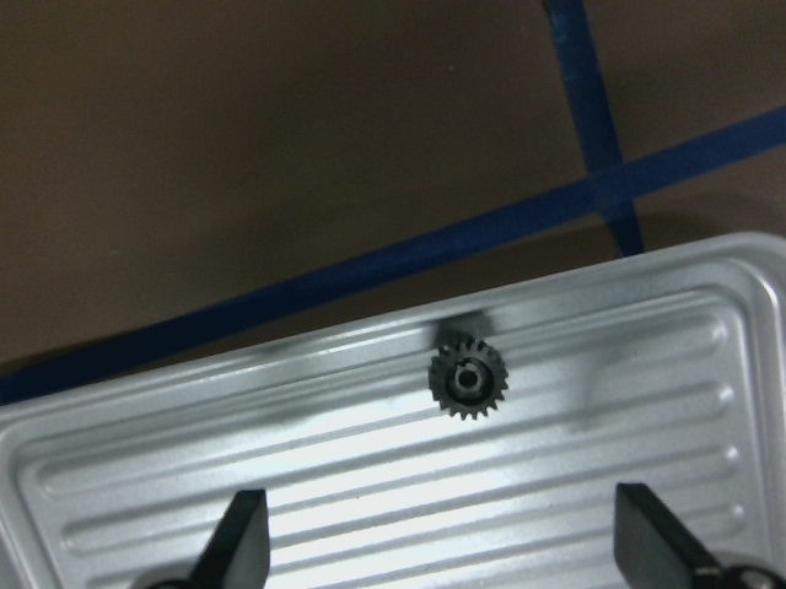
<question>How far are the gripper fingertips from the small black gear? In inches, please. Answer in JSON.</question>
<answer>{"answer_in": 1.5}</answer>
